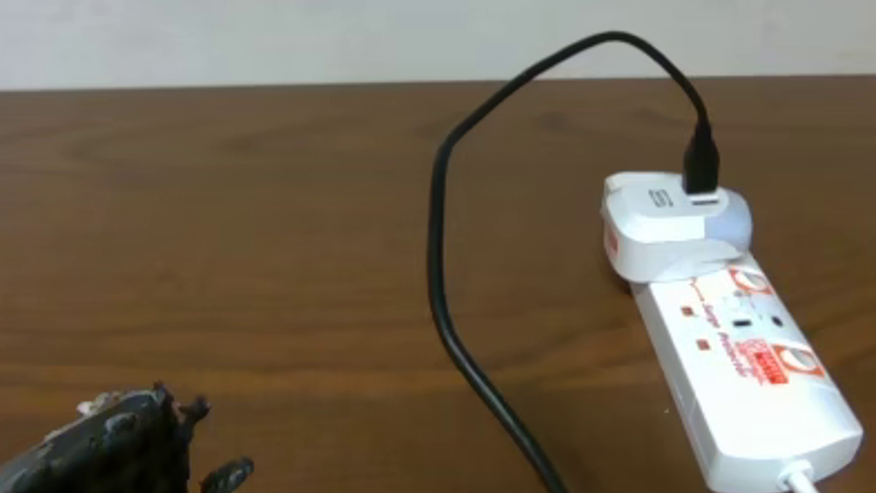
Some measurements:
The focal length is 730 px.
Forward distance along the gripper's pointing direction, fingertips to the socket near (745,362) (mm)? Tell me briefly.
I'd say 167mm.
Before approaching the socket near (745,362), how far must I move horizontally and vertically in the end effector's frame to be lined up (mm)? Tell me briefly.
Move 85mm to the right and 113mm down.
